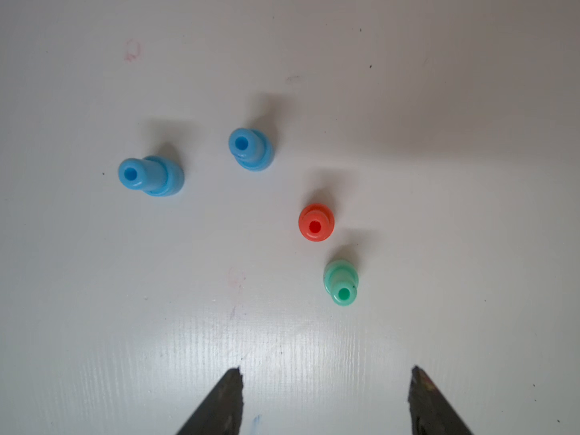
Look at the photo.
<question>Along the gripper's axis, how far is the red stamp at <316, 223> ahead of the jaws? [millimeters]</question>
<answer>99</answer>
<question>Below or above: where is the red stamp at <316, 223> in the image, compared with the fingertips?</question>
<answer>above</answer>
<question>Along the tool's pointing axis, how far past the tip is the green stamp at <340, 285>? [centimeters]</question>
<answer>8.2</answer>
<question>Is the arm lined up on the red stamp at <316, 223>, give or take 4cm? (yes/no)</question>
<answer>yes</answer>
